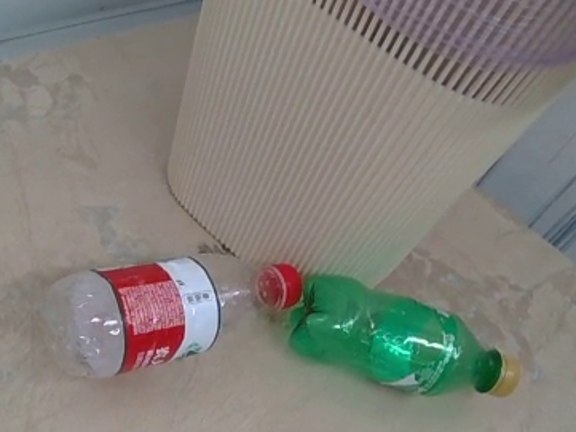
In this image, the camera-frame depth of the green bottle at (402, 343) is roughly 41.0 cm.
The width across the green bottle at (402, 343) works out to 5.8 cm.
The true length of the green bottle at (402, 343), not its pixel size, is 15.9 cm.
